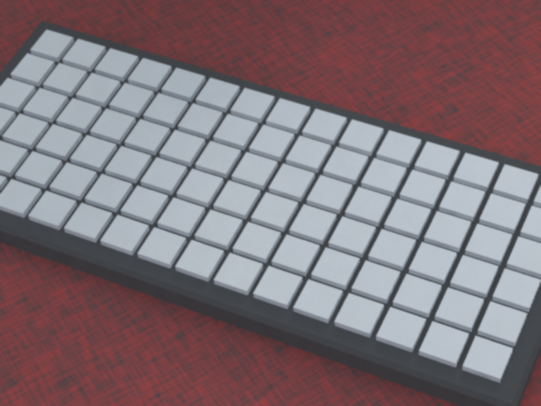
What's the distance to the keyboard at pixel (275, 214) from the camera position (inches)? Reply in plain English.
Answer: The distance between the lens and the keyboard at pixel (275, 214) is 23.7 in.
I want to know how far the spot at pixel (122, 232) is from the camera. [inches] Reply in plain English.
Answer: Measured from the camera, the spot at pixel (122, 232) is 23.6 in away.
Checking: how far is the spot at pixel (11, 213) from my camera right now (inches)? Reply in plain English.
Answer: From the lens, the spot at pixel (11, 213) is about 24.2 in away.
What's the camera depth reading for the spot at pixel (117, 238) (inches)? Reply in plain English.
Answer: Relative to the camera, the spot at pixel (117, 238) sits at a depth of 23.5 in.
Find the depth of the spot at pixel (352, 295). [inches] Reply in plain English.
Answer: The depth of the spot at pixel (352, 295) is 22.4 in.
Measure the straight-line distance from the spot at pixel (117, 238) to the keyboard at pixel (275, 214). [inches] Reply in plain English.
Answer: The 3D distance between the spot at pixel (117, 238) and the keyboard at pixel (275, 214) comes to 2.8 in.
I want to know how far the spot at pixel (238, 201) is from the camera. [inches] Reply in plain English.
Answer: The depth of the spot at pixel (238, 201) is 23.9 in.
